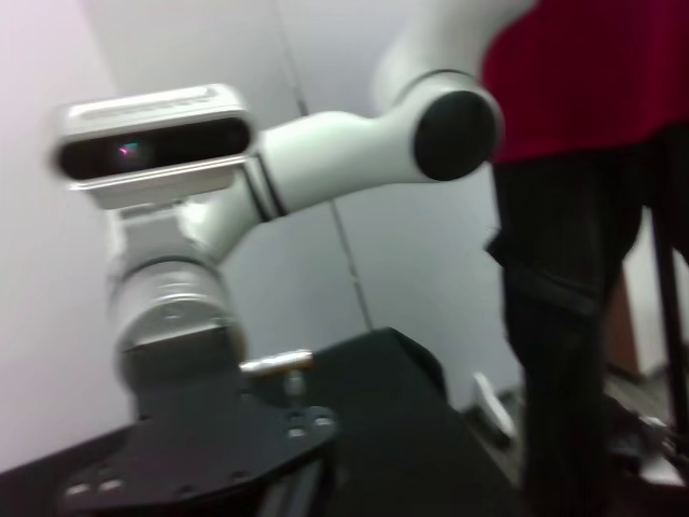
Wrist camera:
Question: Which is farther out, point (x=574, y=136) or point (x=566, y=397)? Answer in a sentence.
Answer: That would be point (x=566, y=397).

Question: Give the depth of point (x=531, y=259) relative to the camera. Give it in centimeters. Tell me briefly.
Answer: 100.5 cm or so.

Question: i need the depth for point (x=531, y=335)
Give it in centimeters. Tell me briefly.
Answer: Approximately 106.2 cm.

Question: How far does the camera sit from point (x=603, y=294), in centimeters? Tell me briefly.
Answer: About 102.2 cm from the camera.

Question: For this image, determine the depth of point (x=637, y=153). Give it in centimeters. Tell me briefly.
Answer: About 95.8 cm.

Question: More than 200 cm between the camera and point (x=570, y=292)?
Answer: No

